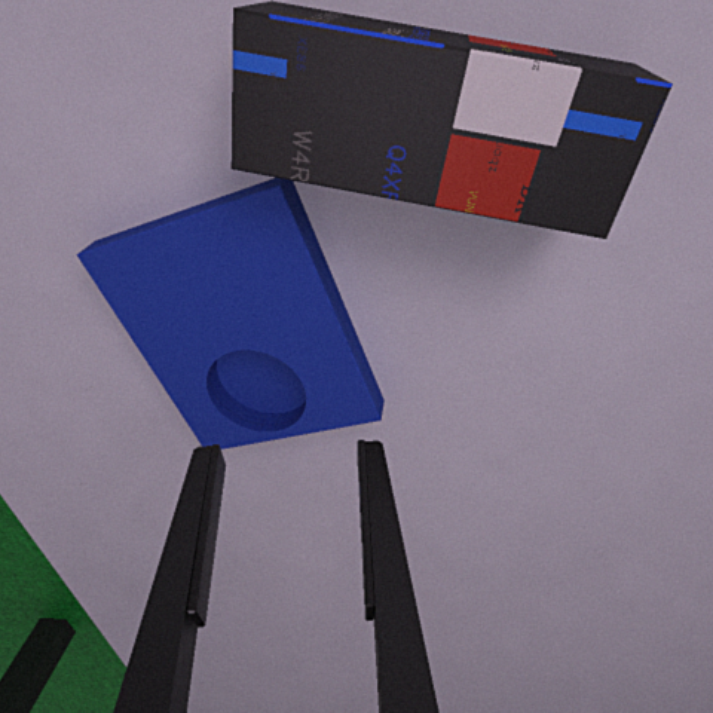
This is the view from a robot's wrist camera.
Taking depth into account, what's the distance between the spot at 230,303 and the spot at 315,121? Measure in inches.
3.4 inches.
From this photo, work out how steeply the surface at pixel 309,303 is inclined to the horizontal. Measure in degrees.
0 degrees.
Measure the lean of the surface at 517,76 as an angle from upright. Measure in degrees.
90 degrees.
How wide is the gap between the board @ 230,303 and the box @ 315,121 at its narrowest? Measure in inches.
0.4 inches.
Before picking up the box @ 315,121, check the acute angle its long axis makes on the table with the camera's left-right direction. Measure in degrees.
8 degrees.
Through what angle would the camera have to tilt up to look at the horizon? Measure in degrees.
55 degrees.
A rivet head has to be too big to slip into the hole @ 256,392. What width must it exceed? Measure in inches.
1.7 inches.
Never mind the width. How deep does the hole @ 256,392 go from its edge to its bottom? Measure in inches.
0.5 inches.
